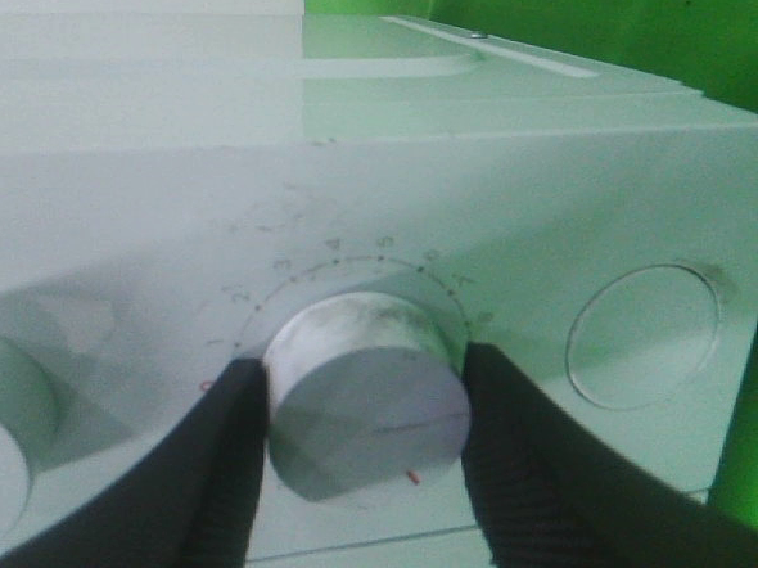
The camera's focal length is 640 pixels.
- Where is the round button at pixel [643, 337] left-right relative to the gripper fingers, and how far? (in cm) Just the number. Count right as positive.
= +6.0
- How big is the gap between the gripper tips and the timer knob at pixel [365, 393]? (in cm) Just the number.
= 1.5
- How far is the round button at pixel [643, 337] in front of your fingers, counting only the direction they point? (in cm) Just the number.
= 1.4
